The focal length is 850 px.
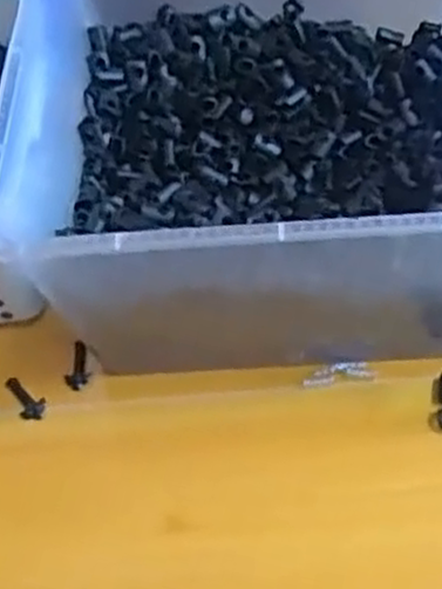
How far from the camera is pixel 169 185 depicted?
567mm

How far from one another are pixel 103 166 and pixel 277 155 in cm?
12.0

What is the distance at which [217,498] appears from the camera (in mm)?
476

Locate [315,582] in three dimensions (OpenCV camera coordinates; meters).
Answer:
(0.052, 0.159, 0.453)

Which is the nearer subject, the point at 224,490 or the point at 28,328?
the point at 224,490

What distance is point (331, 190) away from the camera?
1.975ft

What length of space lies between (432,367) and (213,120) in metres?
0.238

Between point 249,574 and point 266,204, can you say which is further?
point 266,204

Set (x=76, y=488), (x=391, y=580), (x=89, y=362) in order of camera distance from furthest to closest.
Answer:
1. (x=89, y=362)
2. (x=76, y=488)
3. (x=391, y=580)

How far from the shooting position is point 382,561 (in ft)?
1.486

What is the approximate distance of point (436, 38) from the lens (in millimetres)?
630

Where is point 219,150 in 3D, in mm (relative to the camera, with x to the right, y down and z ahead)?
(0, -97, 612)

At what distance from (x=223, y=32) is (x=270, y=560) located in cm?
37.1

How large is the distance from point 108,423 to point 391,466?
17.1 cm

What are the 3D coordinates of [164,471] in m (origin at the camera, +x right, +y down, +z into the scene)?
(-0.033, 0.102, 0.489)

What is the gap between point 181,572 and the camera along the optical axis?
457 millimetres

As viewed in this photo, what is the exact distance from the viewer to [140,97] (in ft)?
2.002

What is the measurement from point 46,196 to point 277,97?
0.625ft

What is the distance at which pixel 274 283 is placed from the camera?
450 millimetres

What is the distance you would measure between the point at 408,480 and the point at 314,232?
0.163m

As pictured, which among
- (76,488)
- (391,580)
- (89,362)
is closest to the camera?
(391,580)

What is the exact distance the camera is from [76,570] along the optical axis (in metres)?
0.463

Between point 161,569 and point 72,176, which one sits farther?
point 72,176
